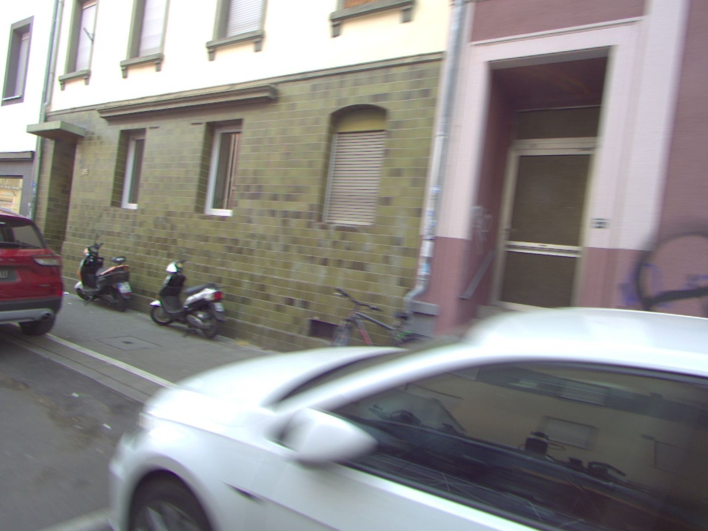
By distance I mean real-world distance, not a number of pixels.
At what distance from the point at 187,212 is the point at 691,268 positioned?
734 cm

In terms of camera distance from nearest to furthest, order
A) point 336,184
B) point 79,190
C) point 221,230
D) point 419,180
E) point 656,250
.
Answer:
point 656,250 → point 419,180 → point 336,184 → point 221,230 → point 79,190

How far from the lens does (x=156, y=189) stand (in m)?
8.49

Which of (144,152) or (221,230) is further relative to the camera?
(144,152)

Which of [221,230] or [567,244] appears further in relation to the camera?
[221,230]

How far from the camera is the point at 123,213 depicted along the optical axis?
9.01 metres

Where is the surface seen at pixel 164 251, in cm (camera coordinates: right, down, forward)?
(-352, -24, 818)

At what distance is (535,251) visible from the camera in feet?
19.9

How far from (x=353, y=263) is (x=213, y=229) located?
114 inches

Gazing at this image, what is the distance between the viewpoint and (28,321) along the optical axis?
5241 mm

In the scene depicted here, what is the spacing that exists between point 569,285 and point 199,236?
19.5 feet

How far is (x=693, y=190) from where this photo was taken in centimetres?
408

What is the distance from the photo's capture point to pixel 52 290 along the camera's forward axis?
18.0 ft

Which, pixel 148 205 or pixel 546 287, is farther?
pixel 148 205

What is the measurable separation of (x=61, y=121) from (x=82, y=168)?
66.6 inches

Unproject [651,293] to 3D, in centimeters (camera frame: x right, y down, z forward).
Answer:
(287, 26, 417)

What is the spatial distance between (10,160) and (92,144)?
3700 millimetres

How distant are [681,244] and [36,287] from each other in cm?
703

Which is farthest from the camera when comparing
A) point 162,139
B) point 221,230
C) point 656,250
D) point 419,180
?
point 162,139

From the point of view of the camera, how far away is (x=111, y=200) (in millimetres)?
9308

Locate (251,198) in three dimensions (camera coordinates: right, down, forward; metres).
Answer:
(-1.65, -1.04, 7.08)

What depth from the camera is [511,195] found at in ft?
20.5

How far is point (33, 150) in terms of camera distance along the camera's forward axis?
11371 mm
